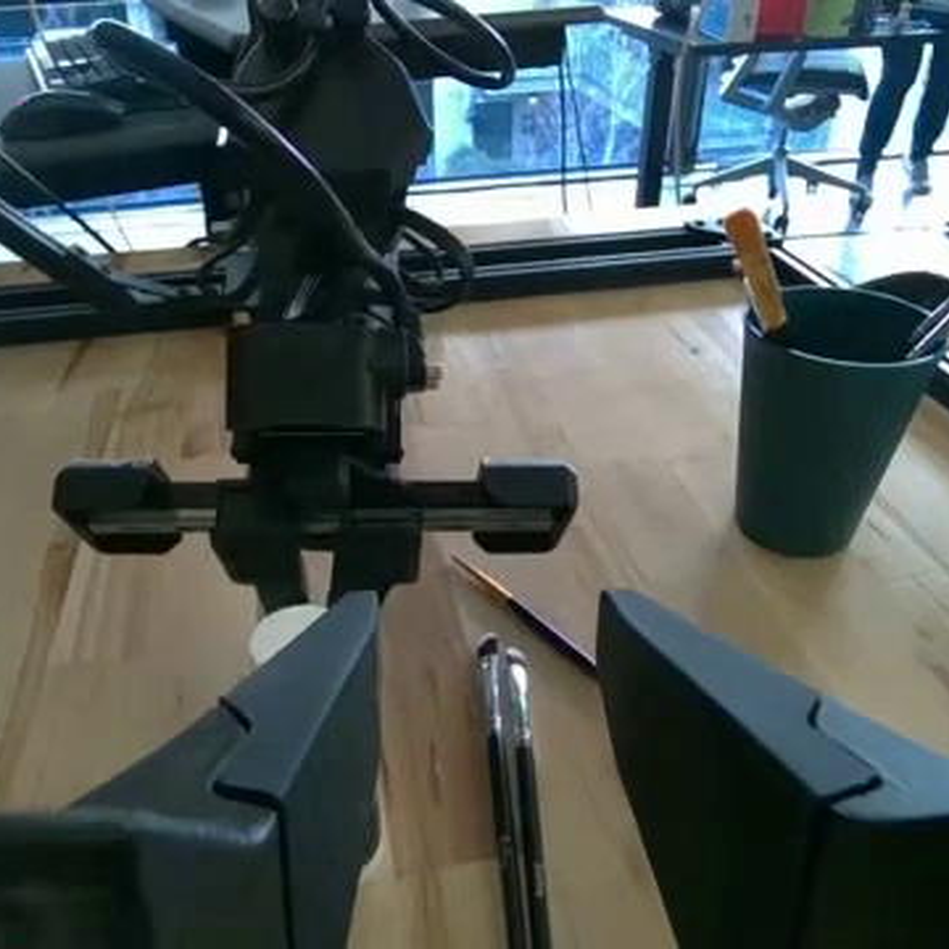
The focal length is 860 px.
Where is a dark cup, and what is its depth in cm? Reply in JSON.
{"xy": [829, 420], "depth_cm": 35.0}
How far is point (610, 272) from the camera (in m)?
0.672
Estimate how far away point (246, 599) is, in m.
0.387
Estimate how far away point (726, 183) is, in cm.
333.4
